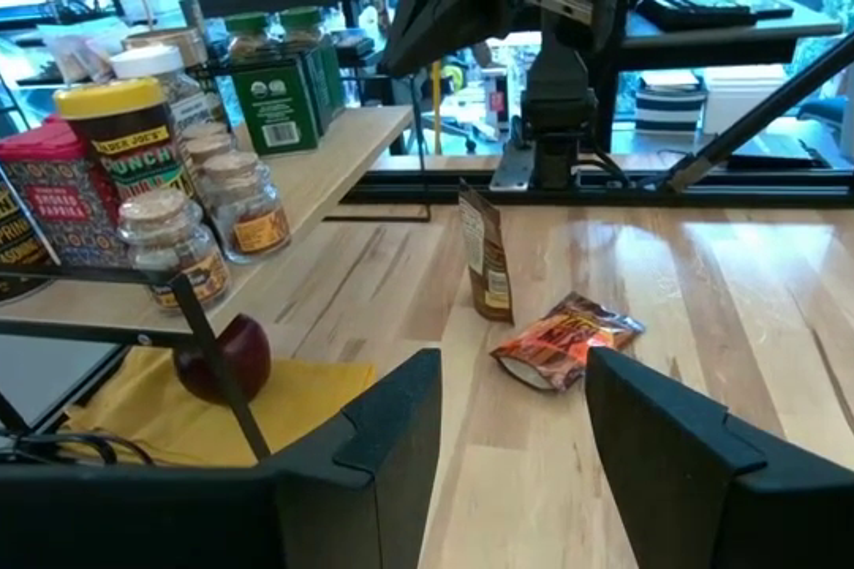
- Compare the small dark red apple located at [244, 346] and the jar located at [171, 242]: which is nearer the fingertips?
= jar
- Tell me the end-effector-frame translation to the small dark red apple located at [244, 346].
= left: 17.4 cm / down: 11.7 cm / forward: 25.3 cm
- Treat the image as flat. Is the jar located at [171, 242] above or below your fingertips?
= above
